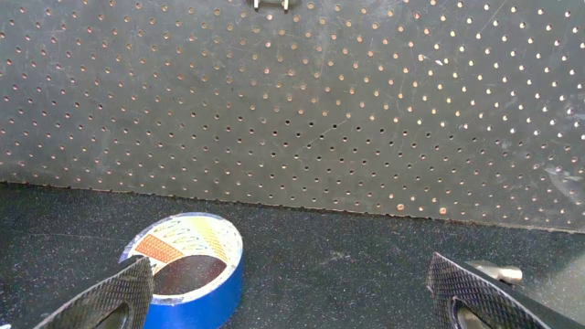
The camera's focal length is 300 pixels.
How far left/right must the TCP travel to sit in line with the blue tape roll @ 187,265? 9.9 cm left
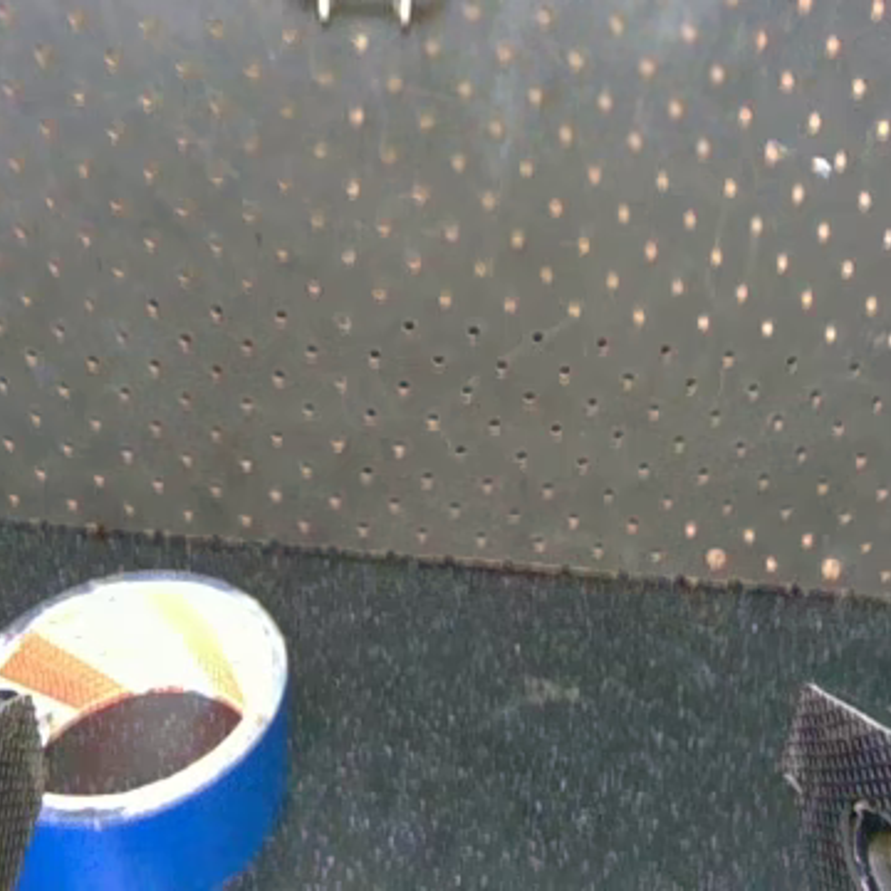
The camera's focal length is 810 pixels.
How far left/right must the TCP travel to sit in line with the blue tape roll @ 137,721? 9.8 cm left
